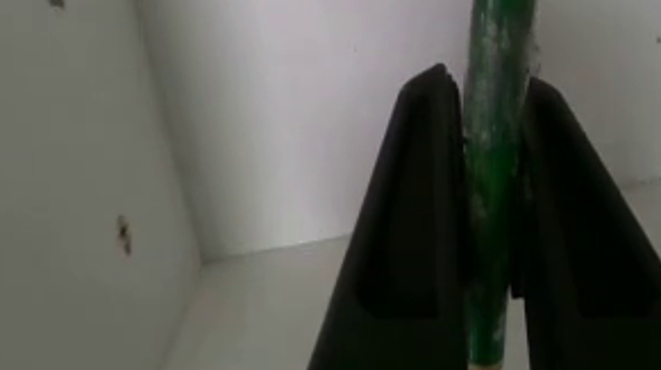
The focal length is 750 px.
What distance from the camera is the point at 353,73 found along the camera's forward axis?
232mm

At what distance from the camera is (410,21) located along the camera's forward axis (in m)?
0.22

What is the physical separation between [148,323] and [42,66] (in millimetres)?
75

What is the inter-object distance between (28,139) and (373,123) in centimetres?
11.0

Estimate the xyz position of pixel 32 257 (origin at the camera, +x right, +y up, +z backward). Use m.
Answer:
(-0.058, -0.014, -0.154)

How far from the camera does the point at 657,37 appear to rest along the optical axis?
0.21 meters

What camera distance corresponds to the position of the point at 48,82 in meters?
0.17

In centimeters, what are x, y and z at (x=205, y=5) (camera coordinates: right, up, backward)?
(-3.8, 5.5, -22.9)

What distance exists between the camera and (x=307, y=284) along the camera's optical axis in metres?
0.24

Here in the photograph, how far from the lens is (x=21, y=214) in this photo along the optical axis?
15.1 cm

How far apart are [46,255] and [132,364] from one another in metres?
0.05

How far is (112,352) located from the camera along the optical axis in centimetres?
18.2

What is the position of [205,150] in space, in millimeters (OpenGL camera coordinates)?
(-40, 11, -247)

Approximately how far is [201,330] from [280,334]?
0.03m

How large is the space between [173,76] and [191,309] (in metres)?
0.07

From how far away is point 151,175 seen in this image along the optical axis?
0.732ft

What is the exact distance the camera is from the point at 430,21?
0.729ft
